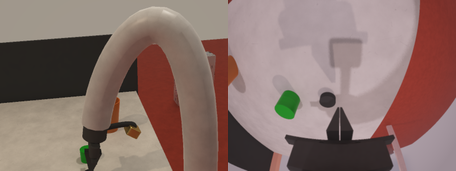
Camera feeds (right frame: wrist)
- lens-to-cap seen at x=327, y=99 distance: 15 cm
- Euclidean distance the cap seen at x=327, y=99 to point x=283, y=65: 9 cm
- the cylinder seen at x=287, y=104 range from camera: 13 cm
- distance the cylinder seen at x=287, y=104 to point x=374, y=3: 19 cm
